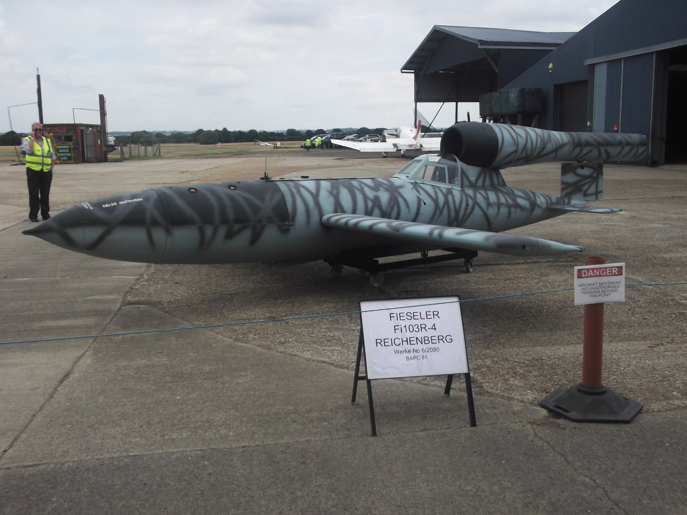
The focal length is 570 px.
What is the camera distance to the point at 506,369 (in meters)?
5.22

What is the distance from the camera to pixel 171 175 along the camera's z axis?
93.7ft

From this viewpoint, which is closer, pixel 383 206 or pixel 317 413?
pixel 317 413

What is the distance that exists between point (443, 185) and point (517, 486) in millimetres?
5599

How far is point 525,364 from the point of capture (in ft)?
17.4

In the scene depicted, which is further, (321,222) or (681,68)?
(681,68)

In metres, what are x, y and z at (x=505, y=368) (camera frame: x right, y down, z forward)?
(1.48, 1.01, 5.25)

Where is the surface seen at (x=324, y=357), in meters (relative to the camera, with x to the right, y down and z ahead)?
(-0.18, 0.97, 5.55)

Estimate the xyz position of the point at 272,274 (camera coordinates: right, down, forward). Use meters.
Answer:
(-1.08, 0.26, 8.71)

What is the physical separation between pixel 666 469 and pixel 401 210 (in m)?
4.88

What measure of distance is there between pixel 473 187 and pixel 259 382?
514 cm

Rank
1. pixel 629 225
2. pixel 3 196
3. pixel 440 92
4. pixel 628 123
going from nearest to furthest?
pixel 629 225 → pixel 3 196 → pixel 628 123 → pixel 440 92

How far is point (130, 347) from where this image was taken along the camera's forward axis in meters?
5.90

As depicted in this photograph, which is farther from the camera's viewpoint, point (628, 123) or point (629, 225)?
point (628, 123)

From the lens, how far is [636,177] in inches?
891

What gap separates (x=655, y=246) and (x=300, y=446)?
8498 millimetres

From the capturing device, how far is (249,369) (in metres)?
5.29

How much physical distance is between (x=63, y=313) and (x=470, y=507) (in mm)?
5550

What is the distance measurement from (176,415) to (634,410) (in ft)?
11.5

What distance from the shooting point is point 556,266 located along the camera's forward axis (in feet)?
29.3

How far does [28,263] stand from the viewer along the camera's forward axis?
9.51 meters

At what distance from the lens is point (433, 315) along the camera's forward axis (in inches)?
172

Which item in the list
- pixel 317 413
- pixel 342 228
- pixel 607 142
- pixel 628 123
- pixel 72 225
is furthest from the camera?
pixel 628 123
